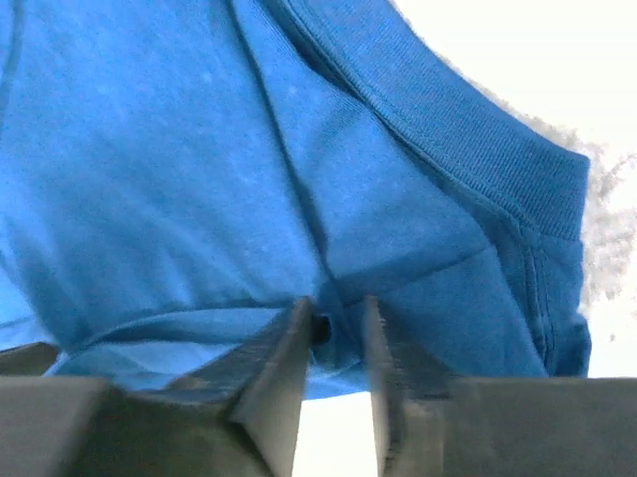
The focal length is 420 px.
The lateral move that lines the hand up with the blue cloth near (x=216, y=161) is 4 centimetres left.
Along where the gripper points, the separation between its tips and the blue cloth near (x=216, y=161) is 4 centimetres.
